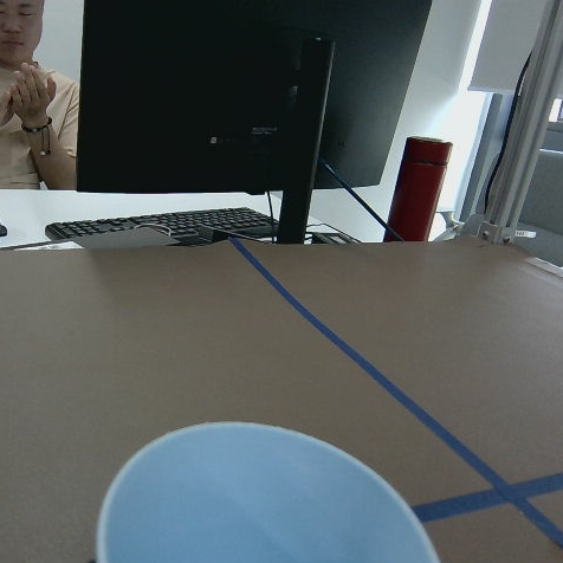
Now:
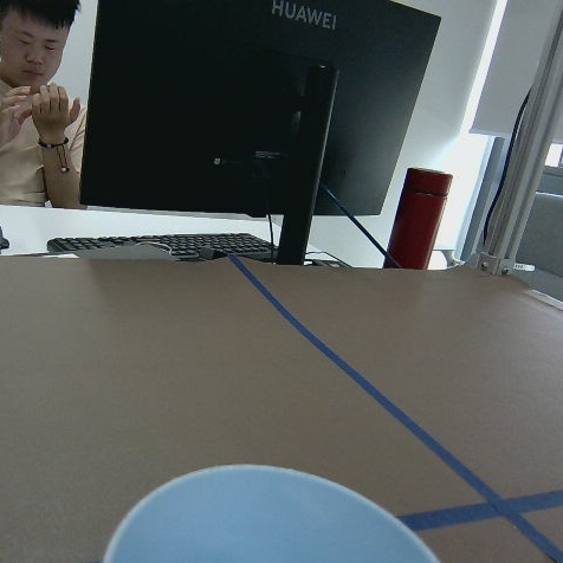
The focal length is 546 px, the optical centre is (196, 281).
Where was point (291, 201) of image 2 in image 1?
[291, 181]
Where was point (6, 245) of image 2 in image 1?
[4, 232]
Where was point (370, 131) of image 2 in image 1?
[368, 101]
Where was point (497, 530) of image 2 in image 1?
[504, 517]
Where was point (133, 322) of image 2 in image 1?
[137, 315]
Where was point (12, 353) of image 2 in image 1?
[19, 356]
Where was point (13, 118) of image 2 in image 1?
[3, 99]
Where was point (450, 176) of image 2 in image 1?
[449, 144]
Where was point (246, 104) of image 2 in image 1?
[240, 80]
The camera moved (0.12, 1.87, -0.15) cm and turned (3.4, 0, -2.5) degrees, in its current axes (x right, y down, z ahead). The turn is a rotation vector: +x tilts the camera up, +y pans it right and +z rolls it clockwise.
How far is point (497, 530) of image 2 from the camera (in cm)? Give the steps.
Match in image 1: (504, 517)
Lens distortion: small
Without the rotation = (504, 517) rotated by (-3.4, 0, 2.5) degrees = (501, 570)
Disparity in y = 570 − 530 = 40 px
Pixels from centre = 570 − 281 = 289 px
Depth = (focal length × move down − pixels from centre × move ahead) / disparity = (546 × 1.87 − 289 × (-0.15)) / 40 = (1021.02 − (-43.35)) / 40 = 1064.37 / 40 = 26.6 cm
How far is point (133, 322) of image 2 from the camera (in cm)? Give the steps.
Match in image 1: (137, 315)
Lens distortion: small
Without the rotation = (137, 315) rotated by (-3.4, 0, 2.5) degrees = (135, 345)
Disparity in y = 345 − 322 = 23 px
Pixels from centre = 345 − 281 = 64 px
Depth = (focal length × move down − pixels from centre × move ahead) / disparity = (546 × 1.87 − 64 × (-0.15)) / 23 = (1021.02 − (-9.6)) / 23 = 1030.62 / 23 = 44.8 cm
